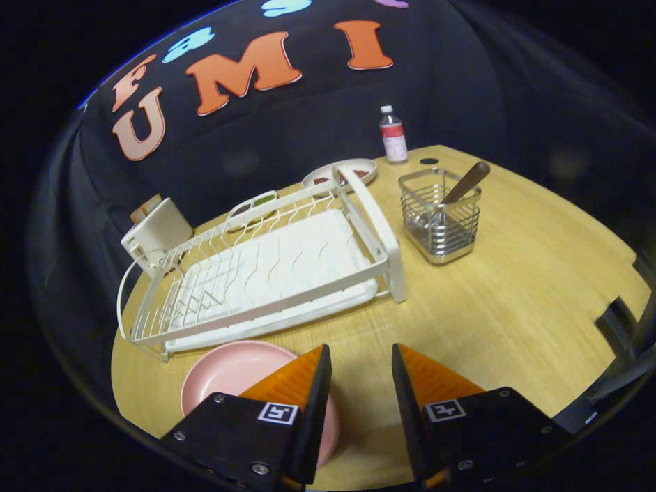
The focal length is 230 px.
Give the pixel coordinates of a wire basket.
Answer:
(441, 217)

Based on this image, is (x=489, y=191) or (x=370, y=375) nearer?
(x=370, y=375)

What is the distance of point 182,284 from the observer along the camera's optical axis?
399mm

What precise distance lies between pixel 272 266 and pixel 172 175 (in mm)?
668

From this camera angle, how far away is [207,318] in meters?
0.292

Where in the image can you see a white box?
(157,233)

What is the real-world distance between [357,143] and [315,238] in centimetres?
49.5

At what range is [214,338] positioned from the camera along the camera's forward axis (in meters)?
0.249

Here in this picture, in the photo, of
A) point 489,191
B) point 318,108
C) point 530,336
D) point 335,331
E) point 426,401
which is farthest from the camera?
point 318,108

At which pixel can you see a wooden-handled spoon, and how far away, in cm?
[466,182], 15.6 cm

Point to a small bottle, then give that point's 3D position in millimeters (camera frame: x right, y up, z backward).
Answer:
(393, 134), at (153, 325, -491)

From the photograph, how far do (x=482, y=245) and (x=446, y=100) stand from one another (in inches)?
27.62

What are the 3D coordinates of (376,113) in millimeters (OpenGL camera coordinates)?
(138, 496, -612)

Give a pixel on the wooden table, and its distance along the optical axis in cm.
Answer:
(497, 309), 17.3 cm

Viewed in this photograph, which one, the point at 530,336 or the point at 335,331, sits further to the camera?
the point at 335,331

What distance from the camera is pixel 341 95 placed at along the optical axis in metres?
0.564

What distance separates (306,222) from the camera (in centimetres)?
42.6

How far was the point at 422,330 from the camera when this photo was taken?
0.192 metres

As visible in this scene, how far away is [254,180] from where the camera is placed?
0.720m

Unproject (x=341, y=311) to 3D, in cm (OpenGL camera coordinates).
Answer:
(1.4, -8.4, -24.6)

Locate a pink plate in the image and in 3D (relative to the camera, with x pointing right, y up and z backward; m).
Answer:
(229, 375), at (-0.122, -0.168, -0.205)

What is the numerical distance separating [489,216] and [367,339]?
0.275m

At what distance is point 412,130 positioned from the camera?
25.63 inches
